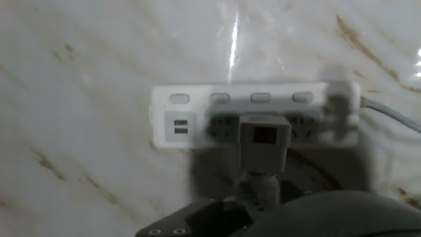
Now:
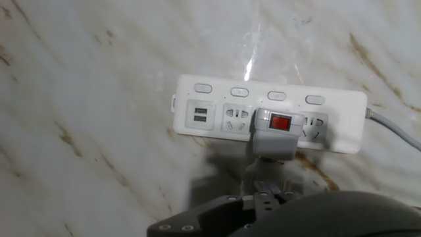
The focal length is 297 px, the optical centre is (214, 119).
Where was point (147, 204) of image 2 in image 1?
[139, 220]
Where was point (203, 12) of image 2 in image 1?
[170, 9]
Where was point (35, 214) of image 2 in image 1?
out of view
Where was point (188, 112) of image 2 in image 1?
[167, 125]
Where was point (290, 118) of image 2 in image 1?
[275, 129]
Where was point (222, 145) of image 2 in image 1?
[210, 152]
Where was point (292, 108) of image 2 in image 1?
[279, 108]
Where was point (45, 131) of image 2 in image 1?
[23, 158]
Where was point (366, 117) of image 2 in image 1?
[361, 107]
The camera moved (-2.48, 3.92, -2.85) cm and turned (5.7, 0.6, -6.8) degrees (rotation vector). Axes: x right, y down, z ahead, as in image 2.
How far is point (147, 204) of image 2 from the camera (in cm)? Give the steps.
Same point in image 1: (139, 220)
Lens distortion: small
With the camera's turn undone = (139, 220) rotated by (-5.7, -0.6, 6.8) degrees = (119, 244)
Shift in y = 244 − 204 = 40 px
Pixels from centre = 244 − 119 = 125 px
Depth = (focal length × move down − pixels from centre × move ahead) ÷ shift = (297 × 3.92 − 125 × (-2.85)) ÷ 40 = (1164.24 − (-356.25)) ÷ 40 = 1520.49 ÷ 40 = 38.0 cm
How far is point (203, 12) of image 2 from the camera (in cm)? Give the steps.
Same point in image 1: (170, 9)
Lens distortion: small
With the camera's turn undone = (170, 9) rotated by (-5.7, -0.6, 6.8) degrees = (179, 37)
Shift in y = 37 − 12 = 25 px
Pixels from centre = 37 − 119 = -82 px
Depth = (focal length × move down − pixels from centre × move ahead) ÷ shift = (297 × 3.92 − (-82) × (-2.85)) ÷ 25 = (1164.24 − 233.7) ÷ 25 = 930.54 ÷ 25 = 37.2 cm
